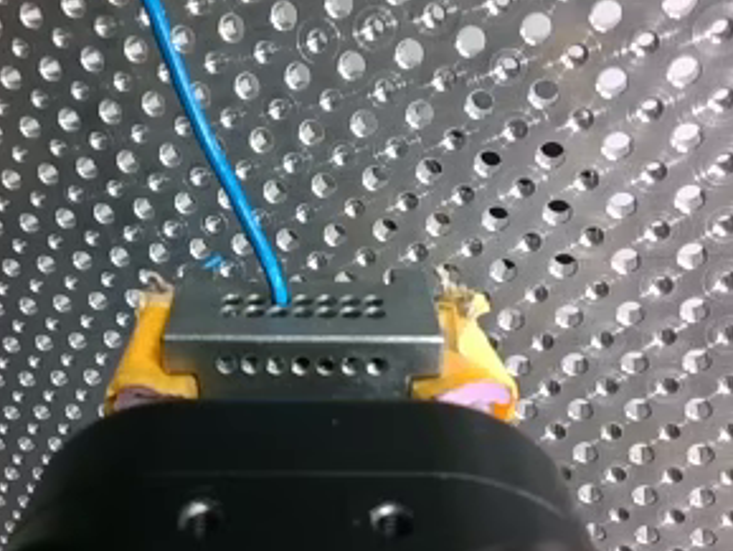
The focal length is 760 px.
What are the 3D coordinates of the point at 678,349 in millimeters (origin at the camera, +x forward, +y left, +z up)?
(278, -109, -26)

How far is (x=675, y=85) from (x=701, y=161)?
2.6cm

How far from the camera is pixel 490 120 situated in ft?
0.844

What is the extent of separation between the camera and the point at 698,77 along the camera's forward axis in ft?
0.776

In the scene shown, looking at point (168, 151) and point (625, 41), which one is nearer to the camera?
point (625, 41)

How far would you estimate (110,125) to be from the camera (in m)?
0.294

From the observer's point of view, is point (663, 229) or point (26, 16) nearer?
point (663, 229)

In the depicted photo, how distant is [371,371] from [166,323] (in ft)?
0.108

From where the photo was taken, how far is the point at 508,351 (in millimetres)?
295

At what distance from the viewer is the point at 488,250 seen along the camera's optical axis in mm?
278

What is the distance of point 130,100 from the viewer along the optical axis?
0.940ft

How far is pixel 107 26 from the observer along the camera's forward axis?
27.8 centimetres

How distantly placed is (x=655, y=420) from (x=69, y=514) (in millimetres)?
261

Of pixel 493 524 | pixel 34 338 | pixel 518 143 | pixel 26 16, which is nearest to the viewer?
pixel 493 524

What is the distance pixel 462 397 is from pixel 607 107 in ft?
0.523

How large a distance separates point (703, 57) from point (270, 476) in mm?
208

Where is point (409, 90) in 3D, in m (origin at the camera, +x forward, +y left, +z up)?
(0.259, -0.014, 0.063)

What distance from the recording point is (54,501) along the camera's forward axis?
0.075m

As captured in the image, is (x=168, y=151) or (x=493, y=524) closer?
(x=493, y=524)

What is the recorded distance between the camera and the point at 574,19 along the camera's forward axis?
0.237 m

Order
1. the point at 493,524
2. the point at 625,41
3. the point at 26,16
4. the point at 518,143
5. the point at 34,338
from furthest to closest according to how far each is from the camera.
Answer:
1. the point at 34,338
2. the point at 26,16
3. the point at 518,143
4. the point at 625,41
5. the point at 493,524

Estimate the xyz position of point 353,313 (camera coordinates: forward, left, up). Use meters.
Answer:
(0.121, 0.002, -0.006)

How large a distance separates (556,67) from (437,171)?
52 millimetres
